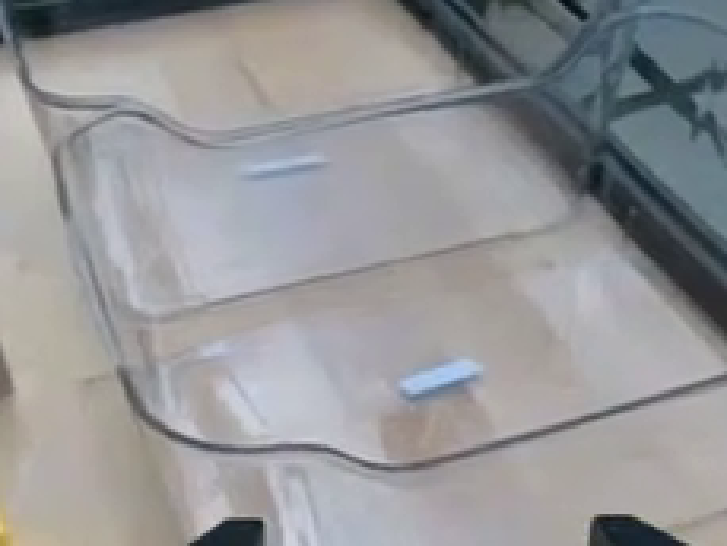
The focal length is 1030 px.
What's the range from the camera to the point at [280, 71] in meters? 0.599 m
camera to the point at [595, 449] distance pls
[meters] 0.372 m
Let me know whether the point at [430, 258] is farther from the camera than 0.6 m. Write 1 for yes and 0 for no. 0
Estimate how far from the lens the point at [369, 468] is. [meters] 0.356 m
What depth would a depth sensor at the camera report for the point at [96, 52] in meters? 0.617 m
